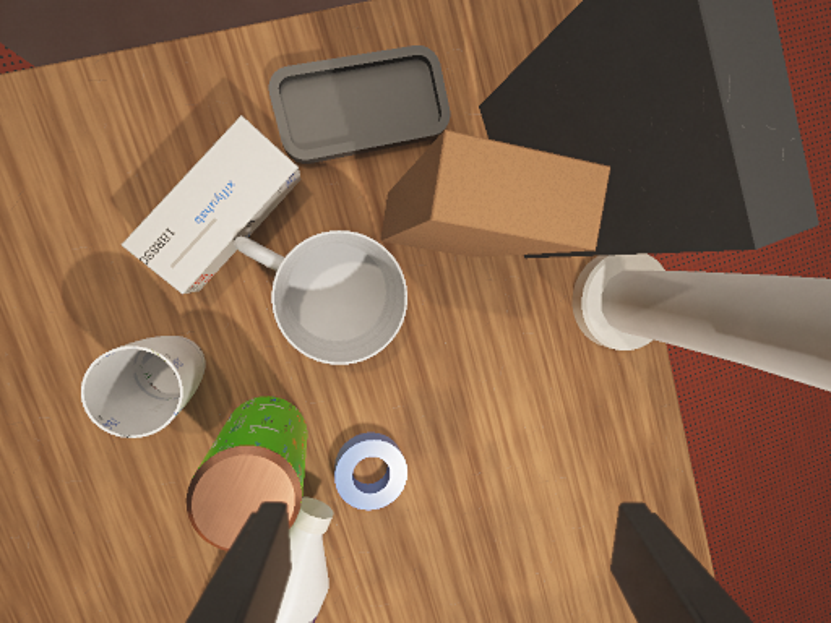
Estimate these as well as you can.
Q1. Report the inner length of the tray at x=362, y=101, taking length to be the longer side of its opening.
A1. 4.8 in

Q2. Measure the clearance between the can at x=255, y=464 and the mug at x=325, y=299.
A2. 2.1 in

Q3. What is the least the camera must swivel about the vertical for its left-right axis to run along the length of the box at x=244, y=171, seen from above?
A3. 48 deg

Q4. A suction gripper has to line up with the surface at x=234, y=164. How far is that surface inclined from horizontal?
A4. 0 deg

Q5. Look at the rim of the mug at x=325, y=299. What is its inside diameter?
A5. 3.4 in

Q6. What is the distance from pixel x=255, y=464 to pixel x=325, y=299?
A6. 6.0 in

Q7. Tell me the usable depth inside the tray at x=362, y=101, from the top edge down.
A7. 0.3 in

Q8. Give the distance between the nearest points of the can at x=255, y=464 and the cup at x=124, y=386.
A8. 1.2 in

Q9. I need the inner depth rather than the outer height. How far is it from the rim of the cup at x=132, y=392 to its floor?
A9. 3.3 in

